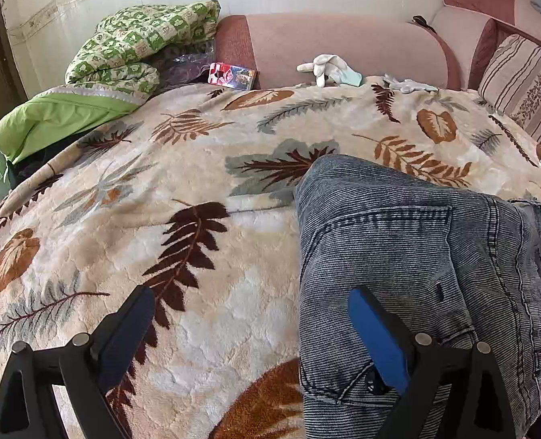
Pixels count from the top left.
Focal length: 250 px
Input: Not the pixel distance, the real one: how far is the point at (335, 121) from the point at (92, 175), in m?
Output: about 0.401 m
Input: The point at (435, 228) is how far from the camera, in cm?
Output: about 13.1 cm
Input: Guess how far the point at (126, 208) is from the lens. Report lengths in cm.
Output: about 23.1 cm
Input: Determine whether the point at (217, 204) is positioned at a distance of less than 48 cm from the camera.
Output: yep
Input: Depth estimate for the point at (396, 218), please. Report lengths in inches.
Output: about 5.3 in
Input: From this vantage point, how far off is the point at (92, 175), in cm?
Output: about 31.5 cm
